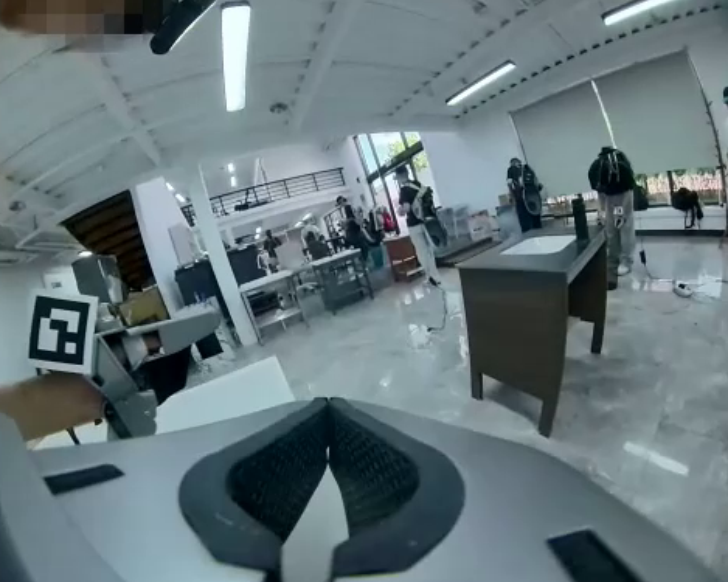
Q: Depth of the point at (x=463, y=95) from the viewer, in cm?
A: About 271.0 centimetres.
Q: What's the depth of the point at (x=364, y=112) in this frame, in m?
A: Estimated at 3.313 metres.
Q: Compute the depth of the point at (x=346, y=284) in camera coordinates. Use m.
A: 3.684 metres.
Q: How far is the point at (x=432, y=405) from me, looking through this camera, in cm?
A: Its depth is about 126.7 centimetres.
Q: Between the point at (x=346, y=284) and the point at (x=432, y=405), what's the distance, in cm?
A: Best guess: 261.8 centimetres.
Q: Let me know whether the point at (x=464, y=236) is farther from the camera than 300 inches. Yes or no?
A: no
